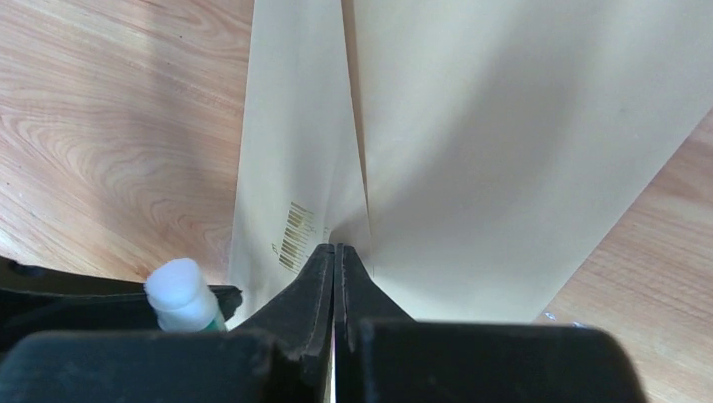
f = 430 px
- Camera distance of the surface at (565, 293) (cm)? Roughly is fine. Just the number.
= 13
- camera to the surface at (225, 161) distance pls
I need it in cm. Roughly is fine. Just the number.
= 16
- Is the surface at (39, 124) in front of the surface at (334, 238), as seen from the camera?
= no
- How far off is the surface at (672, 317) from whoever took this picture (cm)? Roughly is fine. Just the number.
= 12
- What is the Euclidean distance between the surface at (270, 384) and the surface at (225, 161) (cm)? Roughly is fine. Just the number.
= 13
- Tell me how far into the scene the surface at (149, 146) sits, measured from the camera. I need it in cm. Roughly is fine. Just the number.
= 17
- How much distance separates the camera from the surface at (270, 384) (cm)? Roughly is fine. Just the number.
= 4
